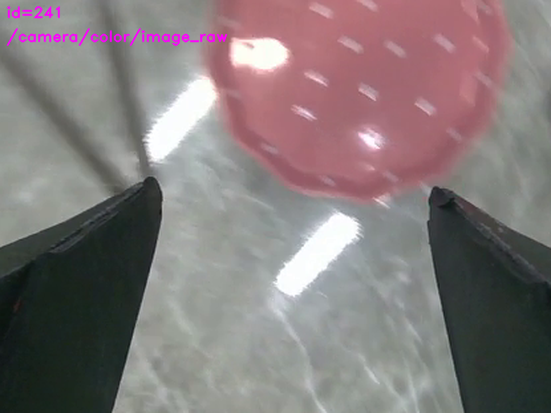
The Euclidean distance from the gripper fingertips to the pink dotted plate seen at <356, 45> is 21.5 centimetres.
